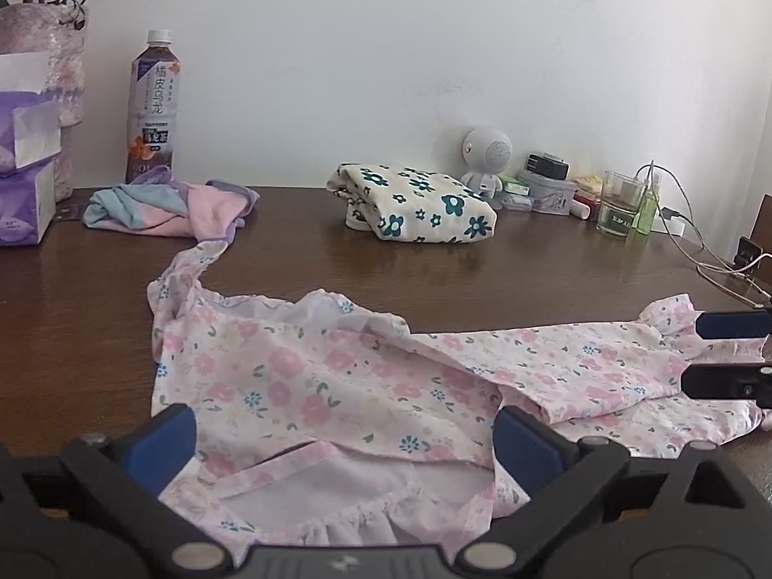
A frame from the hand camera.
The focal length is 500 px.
**Question:** For someone behind the camera facing the same way, is the tea bottle at 155,112 on their right-hand side? Return JSON.
**Answer:** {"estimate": "no"}

**Question:** Moving the tea bottle at 155,112 the greatest distance sideways to touch a side border, which border, right or left, would it touch? Return JSON.
**Answer:** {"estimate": "right"}

